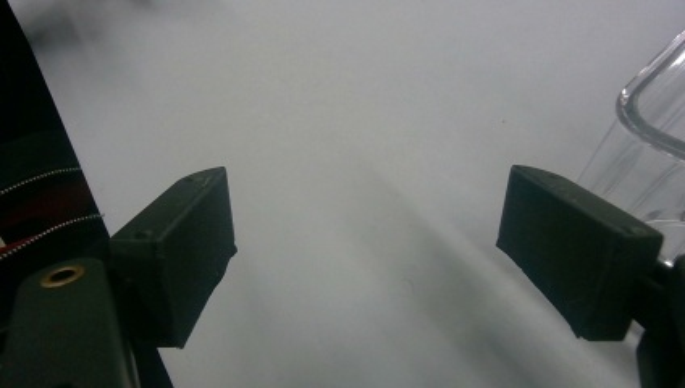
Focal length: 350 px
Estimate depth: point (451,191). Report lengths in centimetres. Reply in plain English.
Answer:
The depth is 15.5 centimetres.
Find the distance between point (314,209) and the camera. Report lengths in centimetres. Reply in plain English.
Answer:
About 17.0 centimetres.
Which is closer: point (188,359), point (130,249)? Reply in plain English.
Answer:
Point (130,249) is nearer.
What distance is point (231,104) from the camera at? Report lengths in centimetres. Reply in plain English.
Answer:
I'd say 21.9 centimetres.
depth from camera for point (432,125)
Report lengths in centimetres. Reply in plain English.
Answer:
17.3 centimetres from the camera.
